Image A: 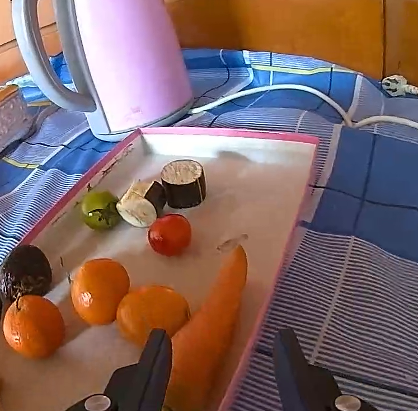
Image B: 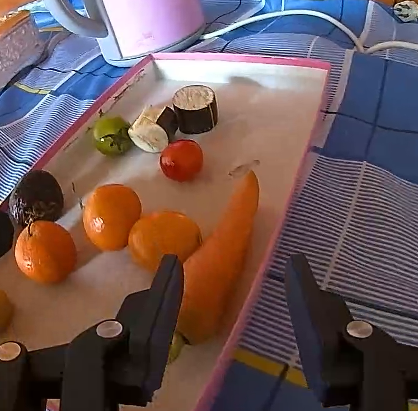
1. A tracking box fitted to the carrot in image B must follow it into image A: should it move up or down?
Down
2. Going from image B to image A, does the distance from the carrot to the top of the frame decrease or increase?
Increase
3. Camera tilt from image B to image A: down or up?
Up
